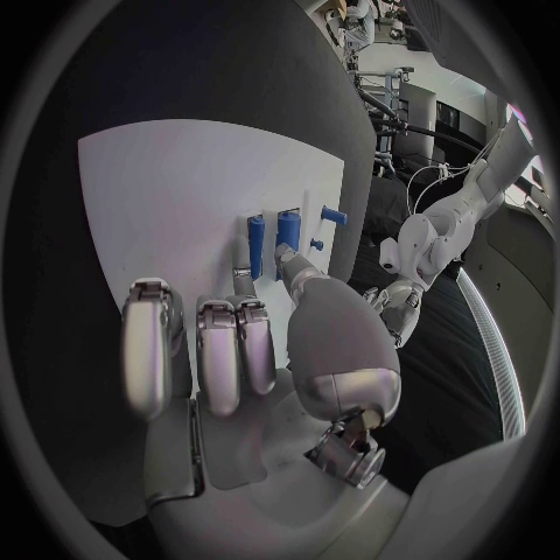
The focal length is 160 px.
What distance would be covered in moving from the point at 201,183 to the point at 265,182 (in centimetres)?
6.9

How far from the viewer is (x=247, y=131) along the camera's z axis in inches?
4.53

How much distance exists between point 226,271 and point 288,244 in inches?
2.66

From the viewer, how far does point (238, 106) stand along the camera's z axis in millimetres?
101

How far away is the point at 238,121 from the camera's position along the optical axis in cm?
10.6

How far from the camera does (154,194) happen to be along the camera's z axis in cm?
7.9

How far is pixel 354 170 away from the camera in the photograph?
361mm

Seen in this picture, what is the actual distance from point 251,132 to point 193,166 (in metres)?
0.062

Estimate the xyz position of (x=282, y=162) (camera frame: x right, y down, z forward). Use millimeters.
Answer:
(7, -106, 158)

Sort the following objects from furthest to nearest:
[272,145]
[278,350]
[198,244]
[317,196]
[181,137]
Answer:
[278,350] → [317,196] → [272,145] → [198,244] → [181,137]

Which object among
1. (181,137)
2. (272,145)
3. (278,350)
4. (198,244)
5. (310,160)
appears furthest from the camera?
(278,350)

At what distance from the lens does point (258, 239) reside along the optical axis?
0.141 metres

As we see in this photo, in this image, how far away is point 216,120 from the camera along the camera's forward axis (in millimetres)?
92

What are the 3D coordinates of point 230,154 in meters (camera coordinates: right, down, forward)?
(-0.038, -0.083, 0.111)

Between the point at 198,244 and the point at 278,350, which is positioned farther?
the point at 278,350

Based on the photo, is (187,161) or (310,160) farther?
(310,160)

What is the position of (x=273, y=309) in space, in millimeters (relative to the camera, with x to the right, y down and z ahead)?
(-4, 36, 232)

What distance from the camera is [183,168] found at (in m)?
0.088

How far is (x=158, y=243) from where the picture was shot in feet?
0.297

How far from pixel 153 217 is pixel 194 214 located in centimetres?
3.1

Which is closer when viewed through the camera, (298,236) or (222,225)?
(222,225)

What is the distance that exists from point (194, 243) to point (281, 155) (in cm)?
11.9
